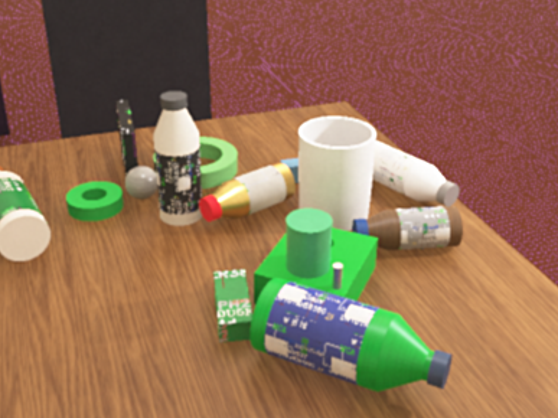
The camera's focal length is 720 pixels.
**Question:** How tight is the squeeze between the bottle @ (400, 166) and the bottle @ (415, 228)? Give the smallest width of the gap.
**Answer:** 36 mm.

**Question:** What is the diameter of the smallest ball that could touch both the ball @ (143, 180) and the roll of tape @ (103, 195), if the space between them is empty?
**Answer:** 6 mm.

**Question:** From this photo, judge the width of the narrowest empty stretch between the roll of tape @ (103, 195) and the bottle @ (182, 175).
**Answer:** 51 mm.

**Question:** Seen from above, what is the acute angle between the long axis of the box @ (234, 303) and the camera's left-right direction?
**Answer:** 82 degrees.

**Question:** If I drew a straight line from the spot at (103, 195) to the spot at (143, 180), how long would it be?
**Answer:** 60 mm.

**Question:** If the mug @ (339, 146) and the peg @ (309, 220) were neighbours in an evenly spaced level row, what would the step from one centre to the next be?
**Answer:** 174 mm.

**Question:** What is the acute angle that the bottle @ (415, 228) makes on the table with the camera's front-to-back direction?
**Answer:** 84 degrees.

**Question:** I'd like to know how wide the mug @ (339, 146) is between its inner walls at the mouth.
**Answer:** 84 mm.

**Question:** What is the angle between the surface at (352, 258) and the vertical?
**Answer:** 90 degrees.

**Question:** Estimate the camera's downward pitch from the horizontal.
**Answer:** 31 degrees.

